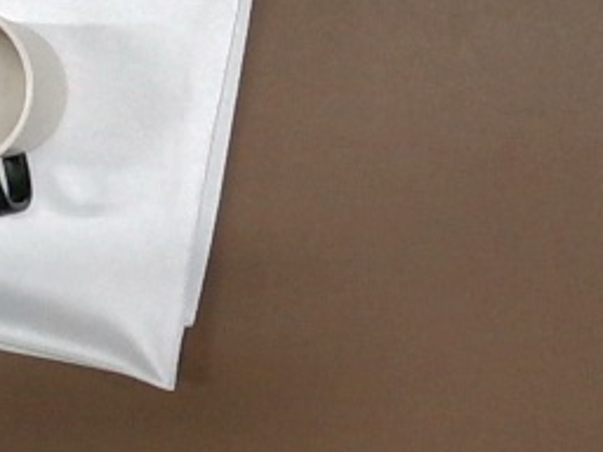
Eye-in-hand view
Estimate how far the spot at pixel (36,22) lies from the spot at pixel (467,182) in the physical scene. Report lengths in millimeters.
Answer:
295 millimeters
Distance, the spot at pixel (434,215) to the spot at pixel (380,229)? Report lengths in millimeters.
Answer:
36 millimeters
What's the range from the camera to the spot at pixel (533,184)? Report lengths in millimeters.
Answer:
582 millimeters
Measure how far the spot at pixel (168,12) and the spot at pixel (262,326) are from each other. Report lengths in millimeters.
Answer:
210 millimeters
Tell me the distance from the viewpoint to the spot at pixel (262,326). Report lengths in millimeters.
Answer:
598 millimeters
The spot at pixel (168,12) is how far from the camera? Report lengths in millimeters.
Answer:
578 millimeters
